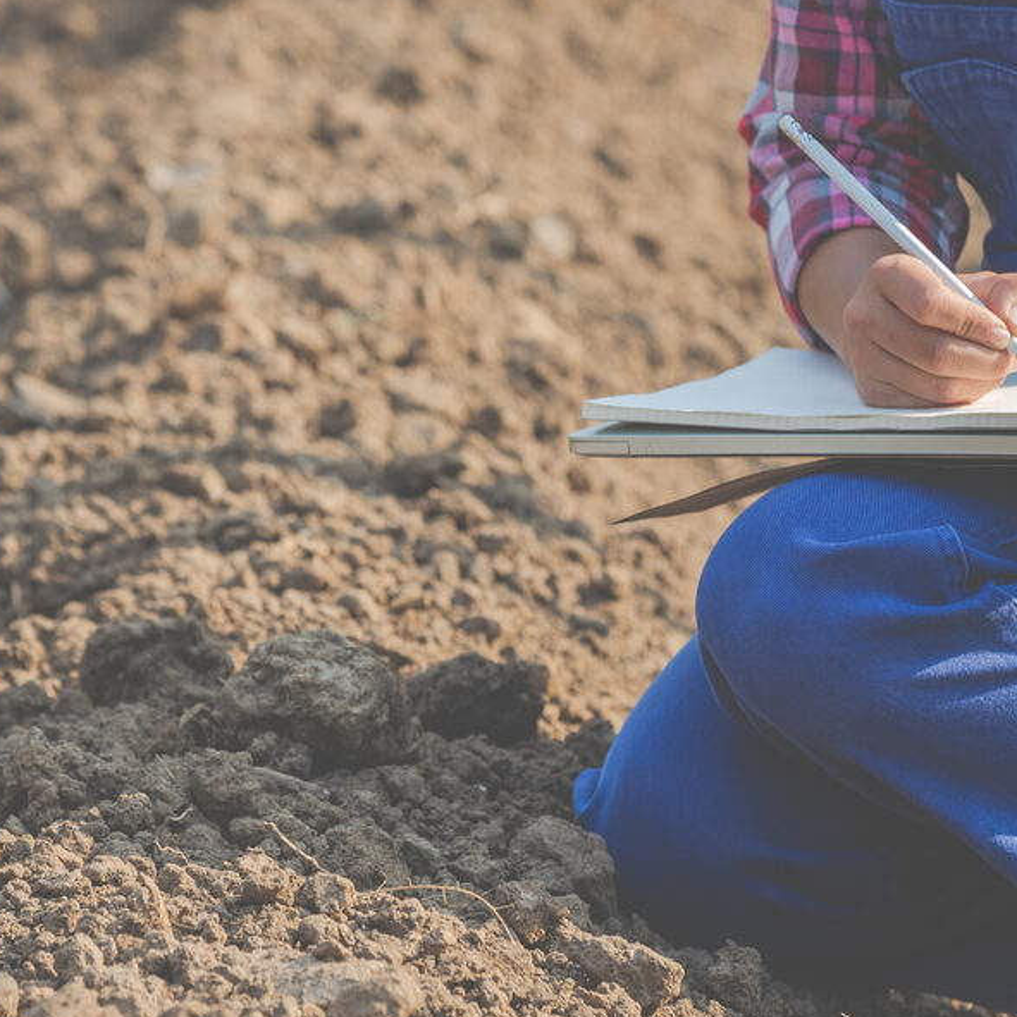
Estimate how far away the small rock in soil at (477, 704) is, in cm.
368.4
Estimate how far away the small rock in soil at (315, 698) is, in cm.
360.6
